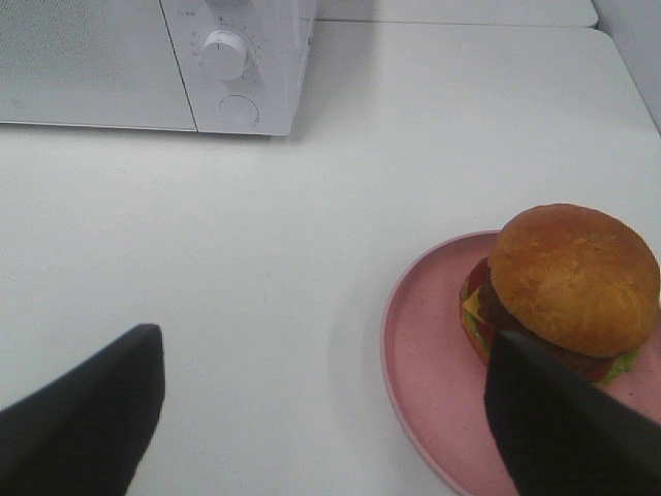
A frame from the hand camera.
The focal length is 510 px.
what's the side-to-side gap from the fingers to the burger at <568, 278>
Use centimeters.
Roughly 14.3cm to the right.
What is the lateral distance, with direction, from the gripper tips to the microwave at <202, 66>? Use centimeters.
About 10.4cm to the left, I think.
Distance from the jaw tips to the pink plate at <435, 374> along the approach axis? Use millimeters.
198mm forward.
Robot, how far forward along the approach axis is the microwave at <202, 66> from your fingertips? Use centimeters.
Approximately 37.2cm.
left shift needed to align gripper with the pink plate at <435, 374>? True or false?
False
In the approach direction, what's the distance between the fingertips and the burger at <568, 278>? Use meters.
0.170m.
